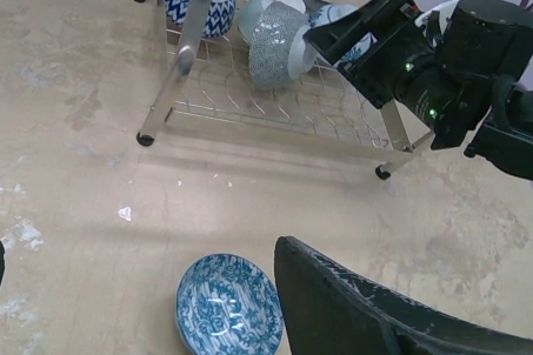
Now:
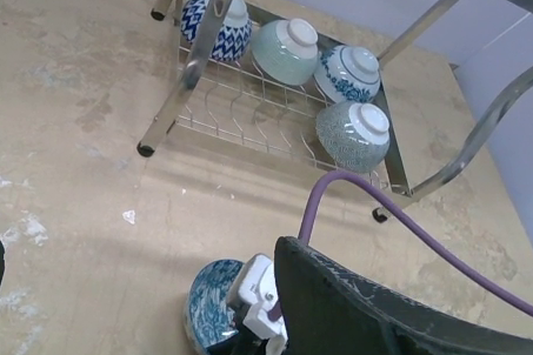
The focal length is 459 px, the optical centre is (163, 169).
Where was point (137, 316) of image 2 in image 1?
[138, 314]
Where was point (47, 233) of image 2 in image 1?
[42, 237]
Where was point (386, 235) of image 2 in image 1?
[391, 209]
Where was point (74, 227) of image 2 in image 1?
[70, 229]
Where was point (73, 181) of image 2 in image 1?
[66, 182]
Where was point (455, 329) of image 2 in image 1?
on the gripper
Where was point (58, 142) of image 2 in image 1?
[48, 144]
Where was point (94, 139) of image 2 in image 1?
[85, 137]
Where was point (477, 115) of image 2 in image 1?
hidden
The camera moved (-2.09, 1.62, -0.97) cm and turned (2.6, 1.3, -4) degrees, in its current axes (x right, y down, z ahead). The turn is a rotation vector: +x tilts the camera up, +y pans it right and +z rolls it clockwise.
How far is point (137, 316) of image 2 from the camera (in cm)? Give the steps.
Same point in image 1: (138, 314)
Lens distortion: small
Without the rotation = (138, 314) rotated by (-2.6, -1.3, 4) degrees = (116, 335)
Shift in x = 116 - 137 = -21 px
Pixels from centre = 116 - 163 = -47 px
Depth = (focal length * move right - pixels from centre * move ahead) / shift = (459 * (-2.09) - (-47) * (-0.97)) / (-21) = (-959.31 - 45.59) / (-21) = -1004.9 / (-21) = 47.9 cm
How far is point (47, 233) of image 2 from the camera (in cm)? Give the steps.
Same point in image 1: (42, 237)
Lens distortion: small
Without the rotation = (42, 237) rotated by (-2.6, -1.3, 4) degrees = (25, 250)
Shift in x = 25 - 47 = -22 px
Pixels from centre = 25 - 163 = -138 px
Depth = (focal length * move right - pixels from centre * move ahead) / shift = (459 * (-2.09) - (-138) * (-0.97)) / (-22) = (-959.31 - 133.86) / (-22) = -1093.17 / (-22) = 49.7 cm
